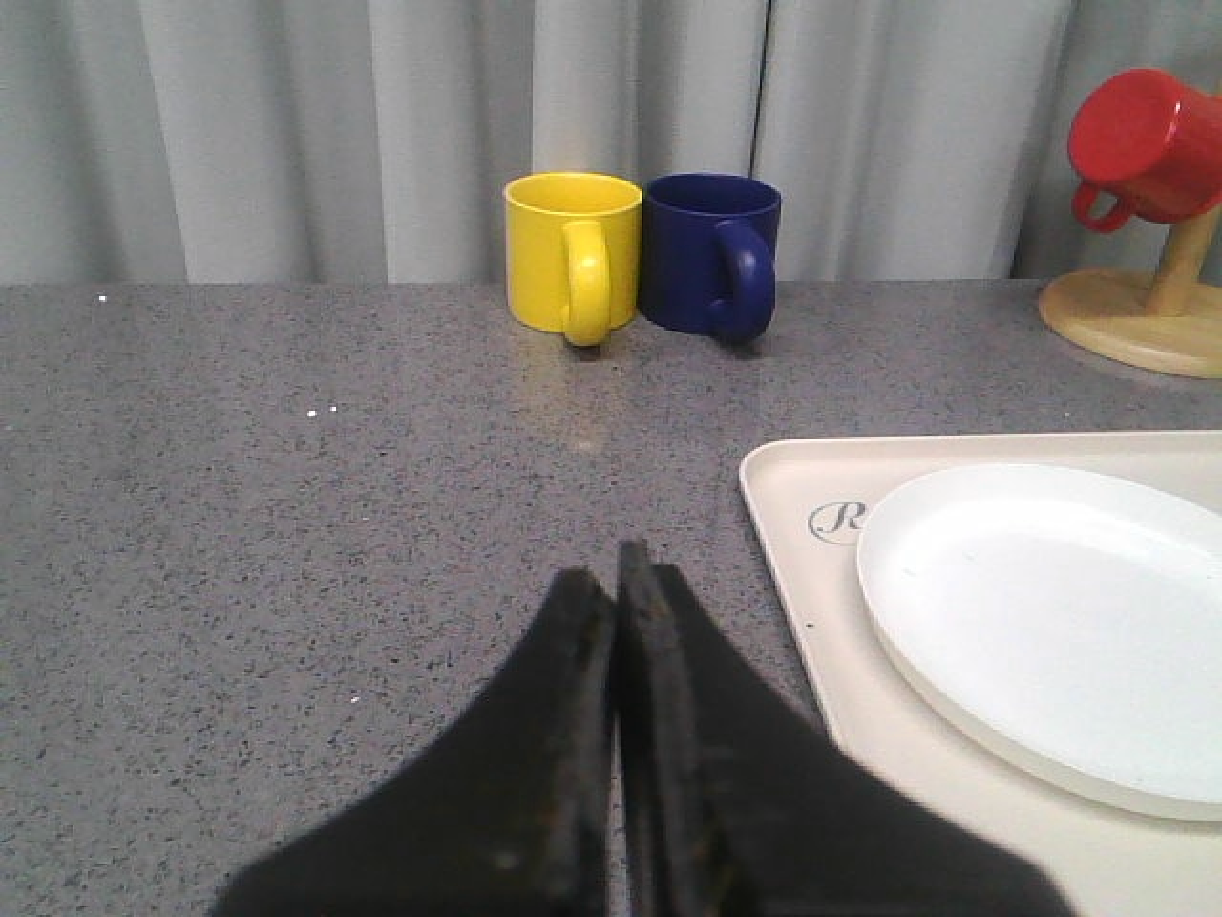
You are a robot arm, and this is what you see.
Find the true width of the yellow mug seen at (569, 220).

about 8.4 centimetres

